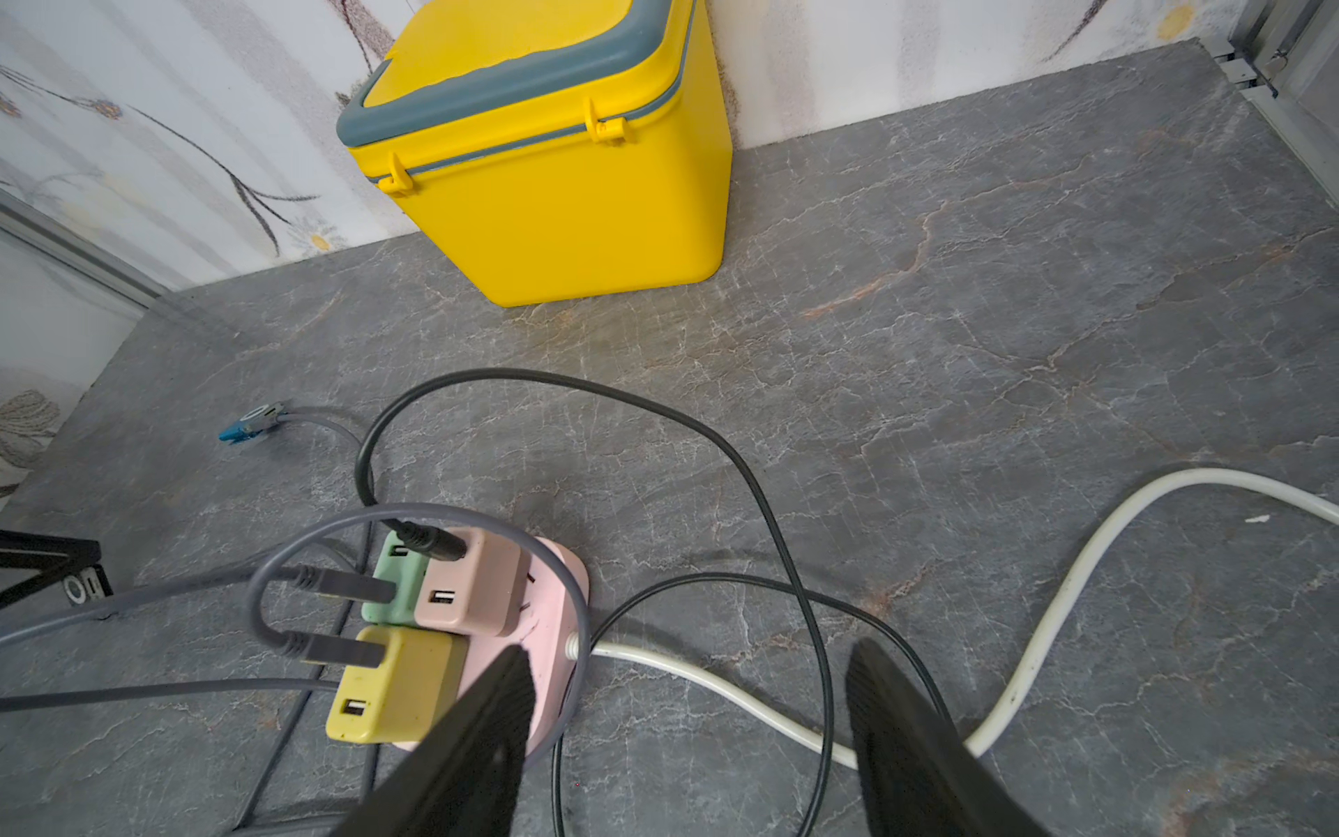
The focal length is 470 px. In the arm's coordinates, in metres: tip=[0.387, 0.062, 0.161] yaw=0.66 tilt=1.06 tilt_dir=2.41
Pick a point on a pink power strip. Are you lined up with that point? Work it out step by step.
Pink power strip: at (546, 626)
Going straight down, the gripper lands at: (781, 707)
Offset right in the image ≈ -0.107 m
Offset up in the image ≈ 0.031 m
Image right, in the arm's axes = (cos(yaw), sin(yaw)) = (cos(0.66), sin(0.66)) = (0.790, 0.613)
Image up, in the arm's axes = (-sin(yaw), cos(yaw)) = (-0.613, 0.790)
Move = offset right × image right + offset up × image up = -0.107 × (0.790, 0.613) + 0.031 × (-0.613, 0.790) = (-0.104, -0.041) m
Target = tip + move = (0.387, 0.062) + (-0.104, -0.041) = (0.283, 0.021) m
Length of the move = √((-0.104)² + (-0.041)²) = 0.112 m
Lined up (within 0.02 m)? 0.112 ≥ 0.02, so no
